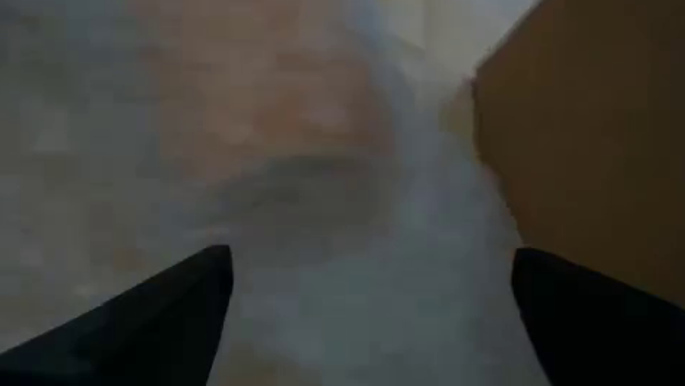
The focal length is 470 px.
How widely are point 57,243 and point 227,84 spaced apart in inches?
4.34

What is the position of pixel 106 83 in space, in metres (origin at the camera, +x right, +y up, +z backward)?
(-0.105, 0.049, -0.203)

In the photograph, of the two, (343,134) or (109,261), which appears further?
(343,134)

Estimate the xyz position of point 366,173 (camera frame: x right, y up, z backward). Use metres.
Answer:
(0.012, 0.010, -0.241)

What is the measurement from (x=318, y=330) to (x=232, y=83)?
0.422 ft

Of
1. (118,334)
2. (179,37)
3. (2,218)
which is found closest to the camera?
(118,334)

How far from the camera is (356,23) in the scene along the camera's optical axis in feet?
1.007

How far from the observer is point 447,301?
0.220m

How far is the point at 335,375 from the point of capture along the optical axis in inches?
7.05

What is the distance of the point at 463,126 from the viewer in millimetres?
296

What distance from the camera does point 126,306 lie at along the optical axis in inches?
2.83

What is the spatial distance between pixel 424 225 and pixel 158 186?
128 millimetres

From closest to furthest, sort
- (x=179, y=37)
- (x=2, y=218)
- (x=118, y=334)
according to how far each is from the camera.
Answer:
(x=118, y=334)
(x=2, y=218)
(x=179, y=37)

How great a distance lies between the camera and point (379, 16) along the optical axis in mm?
322

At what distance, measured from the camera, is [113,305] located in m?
0.073

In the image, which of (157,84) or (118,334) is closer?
(118,334)

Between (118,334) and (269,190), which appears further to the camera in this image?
(269,190)

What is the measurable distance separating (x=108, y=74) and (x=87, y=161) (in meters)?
0.049

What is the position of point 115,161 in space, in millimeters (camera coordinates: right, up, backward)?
(-92, 13, -186)

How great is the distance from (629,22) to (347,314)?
15.9 cm

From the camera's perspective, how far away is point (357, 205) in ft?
0.748

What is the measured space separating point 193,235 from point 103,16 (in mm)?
124

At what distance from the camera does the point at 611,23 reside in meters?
0.191
